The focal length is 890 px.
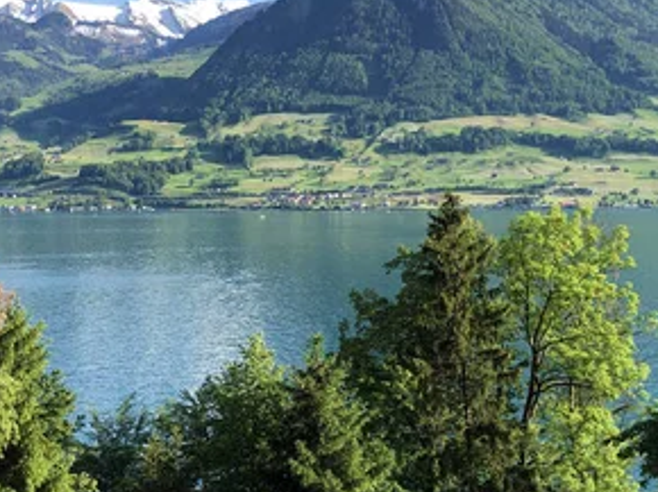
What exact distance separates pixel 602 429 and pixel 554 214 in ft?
26.9

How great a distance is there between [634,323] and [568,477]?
6872 millimetres

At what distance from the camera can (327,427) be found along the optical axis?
3199cm

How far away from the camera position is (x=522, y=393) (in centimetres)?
3696

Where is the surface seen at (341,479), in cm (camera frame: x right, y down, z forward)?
(40, 842, 3211)

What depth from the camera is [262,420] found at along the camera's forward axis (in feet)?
115

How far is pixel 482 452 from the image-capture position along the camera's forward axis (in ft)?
108

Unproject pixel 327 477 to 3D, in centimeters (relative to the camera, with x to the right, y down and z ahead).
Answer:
(-8, 821, 3155)

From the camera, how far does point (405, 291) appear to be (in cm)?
3395

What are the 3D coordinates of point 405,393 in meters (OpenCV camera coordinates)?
(2.74, 5.47, 33.34)

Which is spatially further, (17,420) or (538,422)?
(538,422)

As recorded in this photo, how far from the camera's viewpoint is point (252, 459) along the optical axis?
115ft

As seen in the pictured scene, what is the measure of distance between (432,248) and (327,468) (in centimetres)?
889

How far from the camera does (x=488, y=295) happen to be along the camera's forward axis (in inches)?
1365

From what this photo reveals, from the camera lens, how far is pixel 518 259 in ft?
115

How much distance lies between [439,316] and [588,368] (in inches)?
243

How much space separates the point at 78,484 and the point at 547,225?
21.7 meters

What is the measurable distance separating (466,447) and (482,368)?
295cm

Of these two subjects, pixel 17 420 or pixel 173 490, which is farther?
pixel 173 490

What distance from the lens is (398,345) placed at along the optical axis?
34.5m
